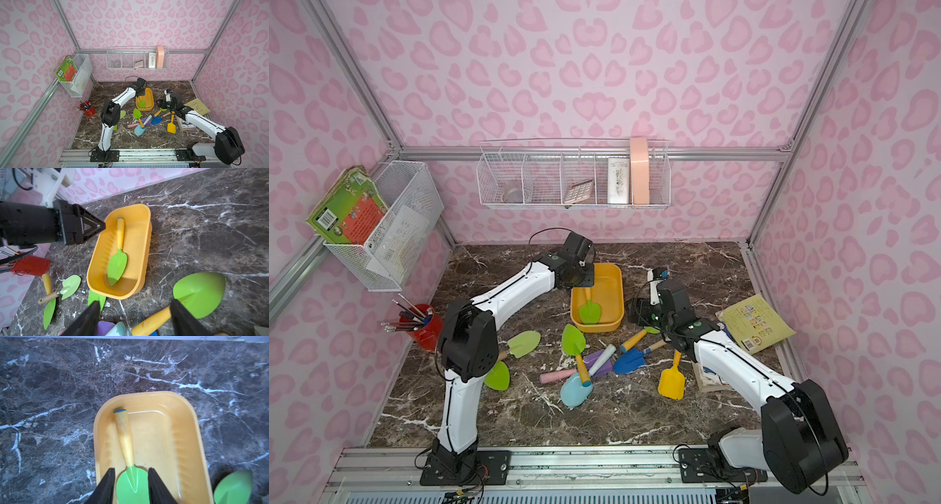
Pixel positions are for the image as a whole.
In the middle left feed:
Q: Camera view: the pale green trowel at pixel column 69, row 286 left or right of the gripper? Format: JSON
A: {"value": "left"}
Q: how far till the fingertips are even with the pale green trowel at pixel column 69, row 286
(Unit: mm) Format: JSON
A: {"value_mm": 208}
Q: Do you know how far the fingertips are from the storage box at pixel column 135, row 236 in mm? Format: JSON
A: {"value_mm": 245}
